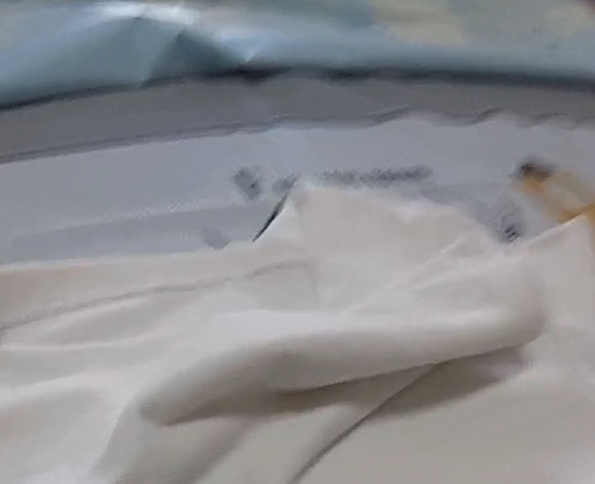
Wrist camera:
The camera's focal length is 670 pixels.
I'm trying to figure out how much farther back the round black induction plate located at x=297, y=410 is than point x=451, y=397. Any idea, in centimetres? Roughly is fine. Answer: This image doesn't seem to have a round black induction plate in it.
